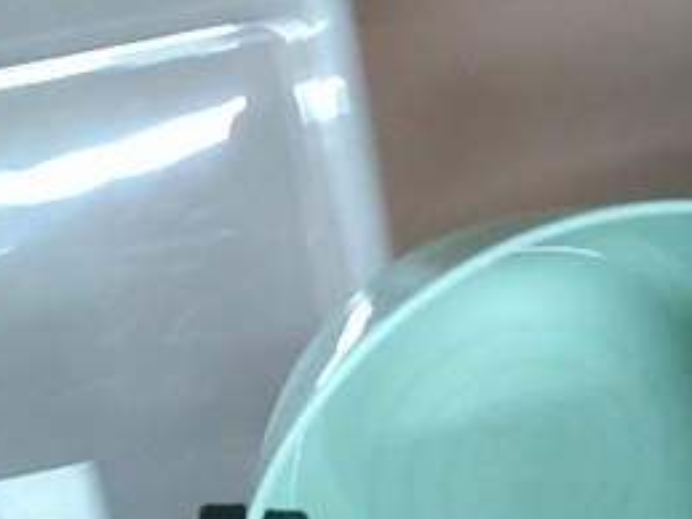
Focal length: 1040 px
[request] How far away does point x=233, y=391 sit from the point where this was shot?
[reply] 32.7cm
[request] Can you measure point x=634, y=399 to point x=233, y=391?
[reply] 14.9cm
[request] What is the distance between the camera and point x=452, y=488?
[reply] 21.0cm
